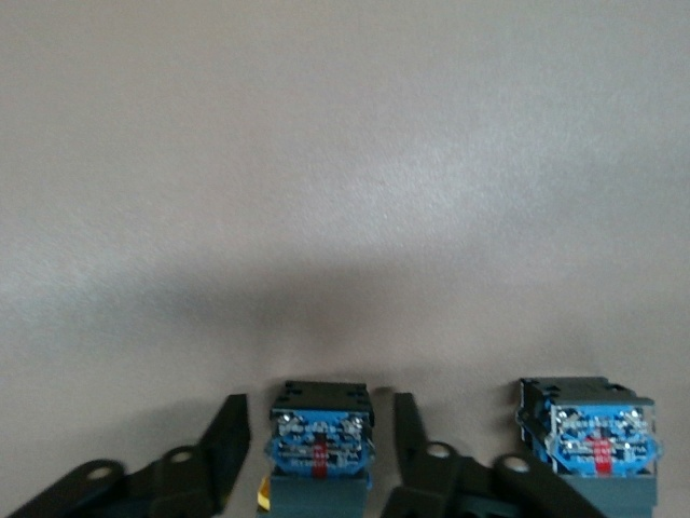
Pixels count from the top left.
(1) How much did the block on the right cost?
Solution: Can't tell from the photo
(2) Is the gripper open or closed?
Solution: The gripper is open, with a gap between its fingers.
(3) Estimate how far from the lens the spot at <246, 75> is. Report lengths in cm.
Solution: Approximately 15.9 cm
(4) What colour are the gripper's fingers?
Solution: Black
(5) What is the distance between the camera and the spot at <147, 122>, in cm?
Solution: Approximately 16.1 cm
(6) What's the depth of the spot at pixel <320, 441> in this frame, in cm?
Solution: Approximately 13.5 cm
